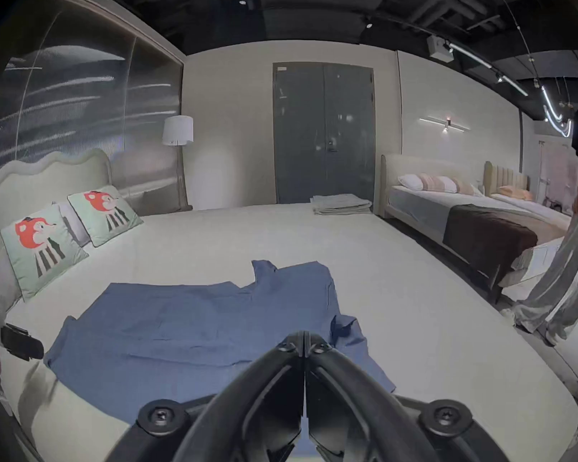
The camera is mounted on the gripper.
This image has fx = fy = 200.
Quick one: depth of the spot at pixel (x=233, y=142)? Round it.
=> 2.6 m
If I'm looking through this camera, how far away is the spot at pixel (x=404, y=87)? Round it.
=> 2.3 m
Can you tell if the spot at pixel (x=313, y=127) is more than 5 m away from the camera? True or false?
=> false
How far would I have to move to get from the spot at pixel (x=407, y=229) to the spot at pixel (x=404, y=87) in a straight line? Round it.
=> 2.2 m
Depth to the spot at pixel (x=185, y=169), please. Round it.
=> 2.7 m
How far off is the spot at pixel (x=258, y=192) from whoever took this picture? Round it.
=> 2.9 m
